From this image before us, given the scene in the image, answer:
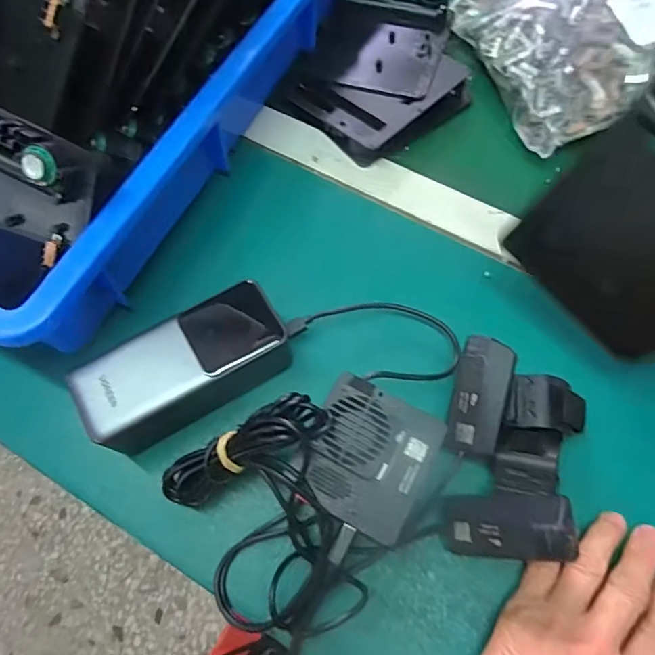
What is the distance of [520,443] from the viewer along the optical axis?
0.300 m

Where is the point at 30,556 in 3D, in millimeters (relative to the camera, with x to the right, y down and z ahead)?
(-601, 464, 997)

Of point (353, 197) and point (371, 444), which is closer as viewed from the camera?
point (371, 444)

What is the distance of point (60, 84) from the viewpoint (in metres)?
0.272

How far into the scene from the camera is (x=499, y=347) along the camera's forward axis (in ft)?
0.980

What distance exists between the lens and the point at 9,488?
41.46 inches

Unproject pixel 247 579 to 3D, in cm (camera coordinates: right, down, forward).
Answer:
(-4.8, 15.4, 30.0)

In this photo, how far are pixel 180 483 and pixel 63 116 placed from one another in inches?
8.75

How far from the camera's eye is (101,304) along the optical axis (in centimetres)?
32.2

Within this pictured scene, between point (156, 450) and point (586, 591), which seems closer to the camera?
point (586, 591)

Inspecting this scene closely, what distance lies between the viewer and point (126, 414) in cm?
28.6

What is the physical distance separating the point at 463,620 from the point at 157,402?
0.714ft

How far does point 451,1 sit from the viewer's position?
1.582 ft

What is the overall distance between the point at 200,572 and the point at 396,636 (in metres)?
0.119

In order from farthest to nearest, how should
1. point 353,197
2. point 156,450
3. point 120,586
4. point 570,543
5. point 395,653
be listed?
point 120,586
point 353,197
point 156,450
point 395,653
point 570,543

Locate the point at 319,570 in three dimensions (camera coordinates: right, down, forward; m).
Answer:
(-0.005, 0.136, 0.275)

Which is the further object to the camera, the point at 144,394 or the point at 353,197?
the point at 353,197

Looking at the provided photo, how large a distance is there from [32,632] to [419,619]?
39.63 inches

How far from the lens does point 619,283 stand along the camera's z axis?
0.900 feet

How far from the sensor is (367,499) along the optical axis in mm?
271

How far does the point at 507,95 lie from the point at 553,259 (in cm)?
21.7

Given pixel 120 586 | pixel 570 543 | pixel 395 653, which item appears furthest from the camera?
pixel 120 586

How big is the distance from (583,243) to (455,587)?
8.34 inches
